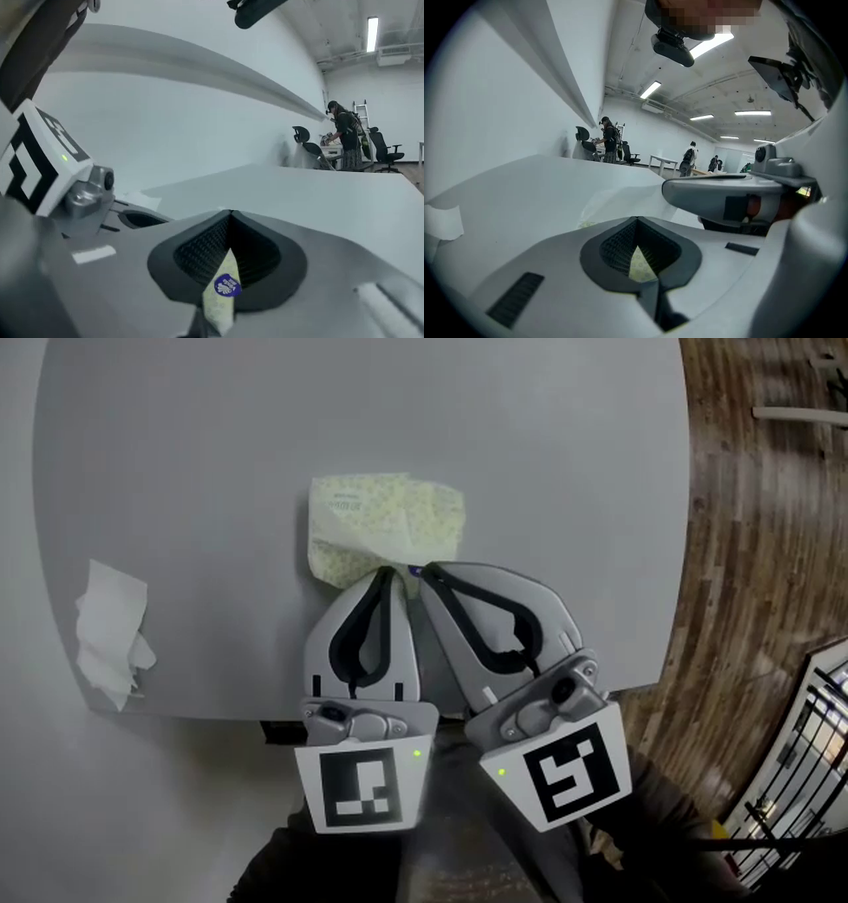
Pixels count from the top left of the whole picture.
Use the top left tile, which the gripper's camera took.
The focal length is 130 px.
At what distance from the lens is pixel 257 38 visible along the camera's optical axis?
777mm

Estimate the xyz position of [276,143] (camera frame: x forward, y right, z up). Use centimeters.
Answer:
(129.8, 69.9, 26.5)

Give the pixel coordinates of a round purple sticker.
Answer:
(225, 282)

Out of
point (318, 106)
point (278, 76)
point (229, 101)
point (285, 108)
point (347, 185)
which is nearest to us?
point (347, 185)

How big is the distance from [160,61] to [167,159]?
556 millimetres

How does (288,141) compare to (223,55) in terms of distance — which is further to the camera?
(288,141)

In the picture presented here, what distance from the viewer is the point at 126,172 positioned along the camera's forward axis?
23.58 inches

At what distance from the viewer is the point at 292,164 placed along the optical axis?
158.8cm

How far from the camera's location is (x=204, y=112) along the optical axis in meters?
0.786

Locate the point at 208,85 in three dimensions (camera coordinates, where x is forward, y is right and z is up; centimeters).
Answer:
(77.2, -4.1, 55.7)

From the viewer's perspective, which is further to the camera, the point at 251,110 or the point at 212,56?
the point at 251,110

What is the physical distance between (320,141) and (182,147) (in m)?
2.564

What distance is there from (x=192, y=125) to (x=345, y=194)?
2.687 ft

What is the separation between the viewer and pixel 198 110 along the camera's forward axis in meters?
0.764

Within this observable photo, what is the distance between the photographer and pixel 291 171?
27.53 inches

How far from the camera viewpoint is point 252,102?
1028mm

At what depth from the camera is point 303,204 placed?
0.368 meters

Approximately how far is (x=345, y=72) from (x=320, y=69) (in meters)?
0.898
